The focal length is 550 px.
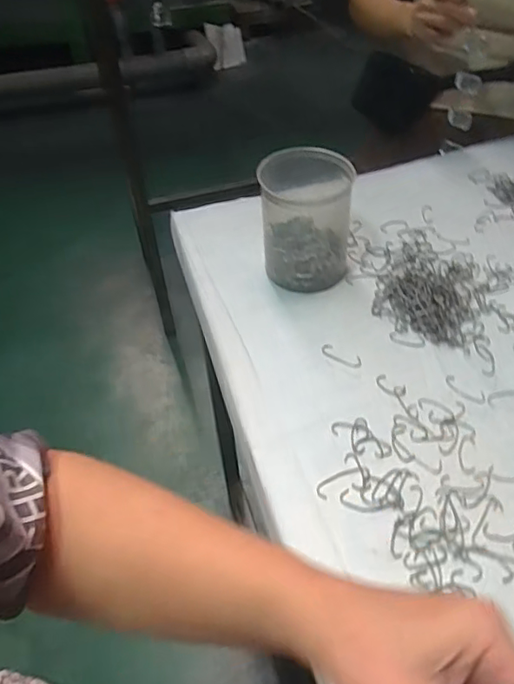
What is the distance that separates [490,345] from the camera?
572 mm

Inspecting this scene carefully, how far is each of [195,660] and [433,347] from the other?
2.799 feet

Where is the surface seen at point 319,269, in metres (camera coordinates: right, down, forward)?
(0.071, -0.083, 0.611)

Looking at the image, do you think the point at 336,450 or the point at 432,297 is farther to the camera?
the point at 432,297

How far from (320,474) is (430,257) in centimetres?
32.1

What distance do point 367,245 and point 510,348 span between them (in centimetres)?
21.9

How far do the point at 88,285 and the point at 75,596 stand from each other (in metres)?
2.081

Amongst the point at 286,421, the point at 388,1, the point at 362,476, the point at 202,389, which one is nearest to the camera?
the point at 362,476

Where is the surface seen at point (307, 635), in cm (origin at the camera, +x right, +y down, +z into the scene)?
(2.4, 12.7, 26.0)

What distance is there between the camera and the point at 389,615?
0.251 meters

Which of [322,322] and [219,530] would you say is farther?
[322,322]

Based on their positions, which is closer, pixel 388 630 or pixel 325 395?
pixel 388 630

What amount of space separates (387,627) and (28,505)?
0.188m

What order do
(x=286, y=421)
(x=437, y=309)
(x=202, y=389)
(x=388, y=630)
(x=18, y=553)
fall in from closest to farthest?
1. (x=388, y=630)
2. (x=18, y=553)
3. (x=286, y=421)
4. (x=437, y=309)
5. (x=202, y=389)

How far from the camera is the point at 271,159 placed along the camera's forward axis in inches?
23.35

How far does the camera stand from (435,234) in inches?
27.50

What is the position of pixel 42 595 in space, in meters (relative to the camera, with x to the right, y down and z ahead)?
(-0.118, 0.139, 0.341)

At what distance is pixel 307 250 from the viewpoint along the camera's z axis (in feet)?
2.064

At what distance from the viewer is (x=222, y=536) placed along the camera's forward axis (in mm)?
308

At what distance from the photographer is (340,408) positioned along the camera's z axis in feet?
1.740

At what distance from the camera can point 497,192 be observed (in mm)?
743

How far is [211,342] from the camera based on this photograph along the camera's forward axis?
2.004 ft

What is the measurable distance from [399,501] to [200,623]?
0.218m
